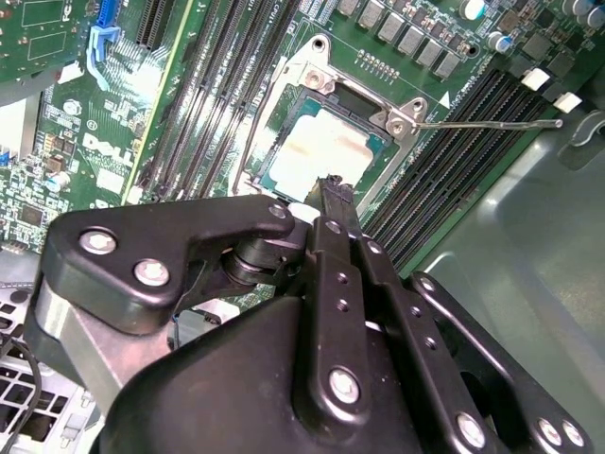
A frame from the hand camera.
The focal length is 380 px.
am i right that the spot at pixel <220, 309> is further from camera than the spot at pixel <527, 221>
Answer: Yes.
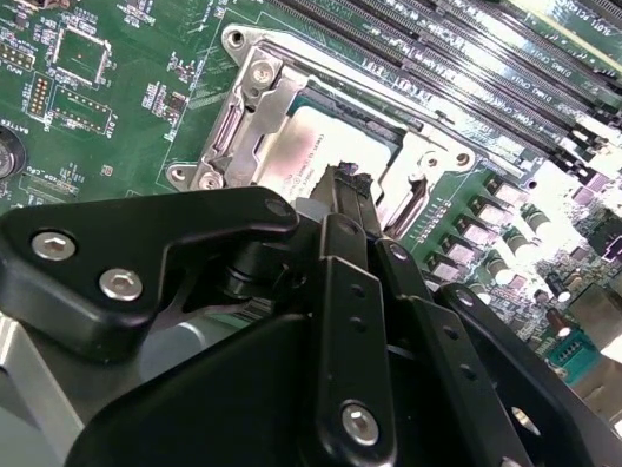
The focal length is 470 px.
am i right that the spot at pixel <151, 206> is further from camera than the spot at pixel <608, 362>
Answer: No.
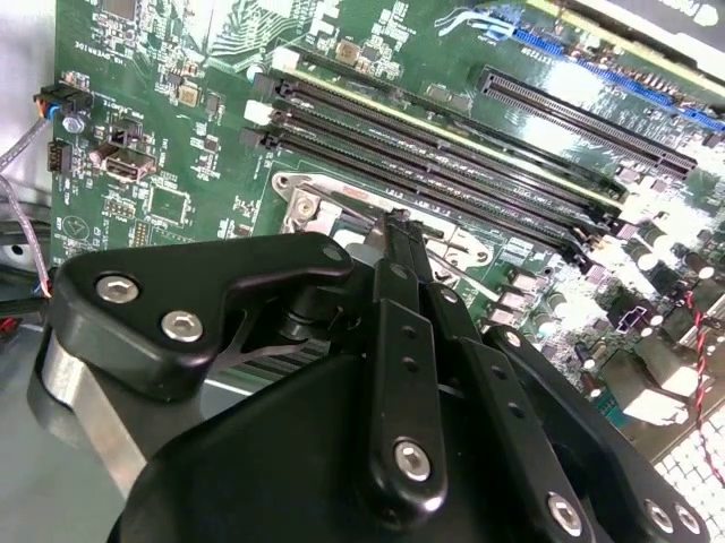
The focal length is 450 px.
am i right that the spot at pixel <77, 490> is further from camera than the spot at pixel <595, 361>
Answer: No.
